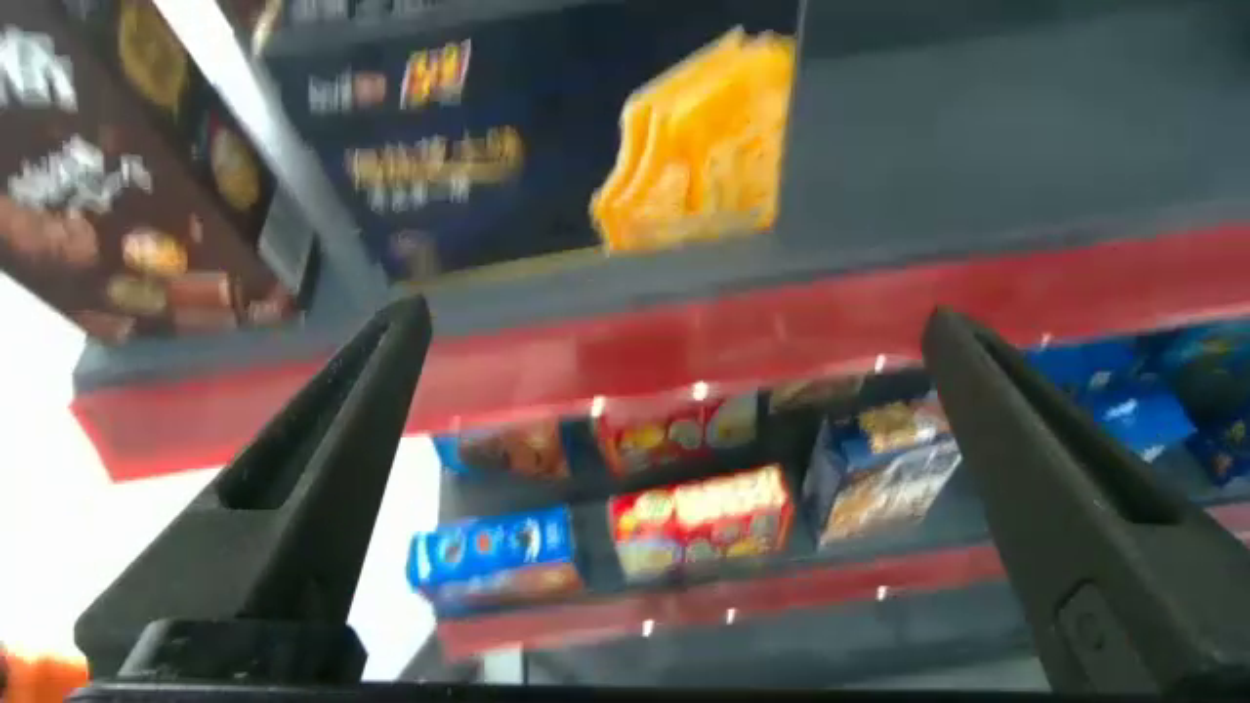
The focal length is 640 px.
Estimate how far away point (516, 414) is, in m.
0.255
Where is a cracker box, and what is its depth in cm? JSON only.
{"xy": [684, 526], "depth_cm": 49.1}
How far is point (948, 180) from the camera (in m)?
0.255
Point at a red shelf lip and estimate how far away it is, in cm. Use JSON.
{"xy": [795, 330], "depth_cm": 24.3}
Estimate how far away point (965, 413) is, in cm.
11.1
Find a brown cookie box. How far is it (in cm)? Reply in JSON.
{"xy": [124, 245], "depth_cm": 20.4}
